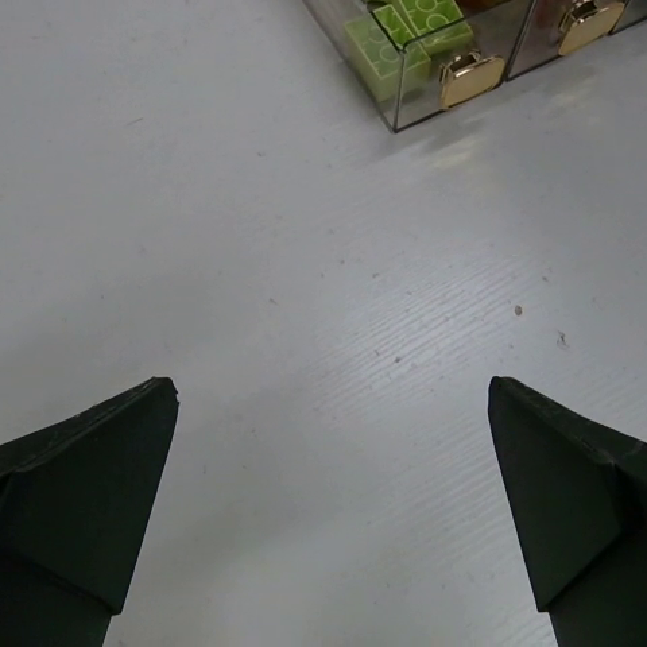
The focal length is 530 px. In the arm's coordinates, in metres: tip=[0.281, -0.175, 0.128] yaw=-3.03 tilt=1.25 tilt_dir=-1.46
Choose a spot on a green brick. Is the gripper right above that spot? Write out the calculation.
Green brick: at (376, 59)
Where the gripper would land: (341, 448)
Offset right in the image ≈ 0.022 m
Offset up in the image ≈ 0.204 m
Image right, in the arm's axes = (cos(yaw), sin(yaw)) = (cos(-3.03), sin(-3.03)) = (-0.994, -0.111)
Image up, in the arm's axes = (-sin(yaw), cos(yaw)) = (0.111, -0.994)
Move = offset right · image right + offset up · image up = 0.022 · (-0.994, -0.111) + 0.204 · (0.111, -0.994) = (0.001, -0.205) m
Goal = tip + move = (0.281, -0.175) + (0.001, -0.205) = (0.282, -0.380) m
Length of the move = √(0.001² + (-0.205)²) = 0.205 m
Lined up (within 0.02 m)? 0.205 ≥ 0.02, so no
